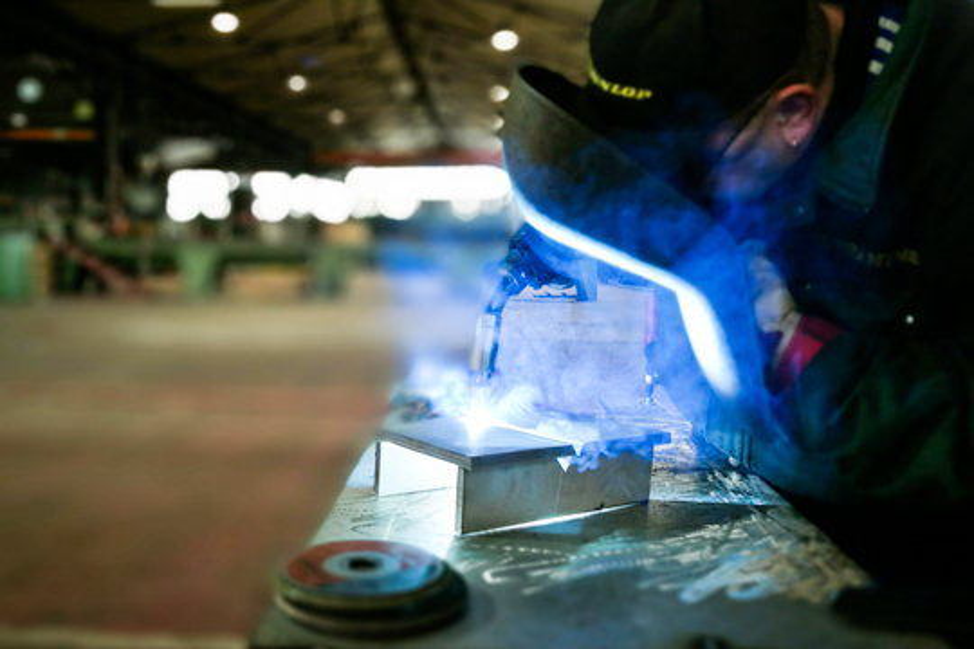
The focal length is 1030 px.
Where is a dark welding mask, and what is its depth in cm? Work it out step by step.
Pixel: (635, 219)
Edges: (513, 85), (762, 417)
Size in pixels = √((762 - 513)² + (417 - 85)²) = 415 px
Actual size ≈ 31.9 cm
Depth = focal length × actual size / size in pixels = 1030 × 31.9 / 415 = 79.2 cm
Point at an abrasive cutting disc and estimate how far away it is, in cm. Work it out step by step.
Pixel: (370, 588)
Edges: (278, 585), (466, 592)
Size in pixels = √((466 - 278)² + (592 - 585)²) = 188 px
Actual size ≈ 11.9 cm
Depth = focal length × actual size / size in pixels = 1030 × 11.9 / 188 = 65.2 cm
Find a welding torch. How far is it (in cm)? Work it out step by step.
Pixel: (491, 318)
Edges: (471, 402), (531, 233)
Size in pixels = √((531 - 471)² + (402 - 233)²) = 179 px
Actual size ≈ 15.7 cm
Depth = focal length × actual size / size in pixels = 1030 × 15.7 / 179 = 90.3 cm
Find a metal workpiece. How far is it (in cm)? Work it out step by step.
Pixel: (516, 469)
Edges: (376, 466), (650, 473)
Size in pixels = √((650 - 376)² + (473 - 466)²) = 274 px
Actual size ≈ 22.1 cm
Depth = focal length × actual size / size in pixels = 1030 × 22.1 / 274 = 83.1 cm
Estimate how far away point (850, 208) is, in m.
0.899
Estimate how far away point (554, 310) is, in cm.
88.2
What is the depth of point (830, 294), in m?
0.898
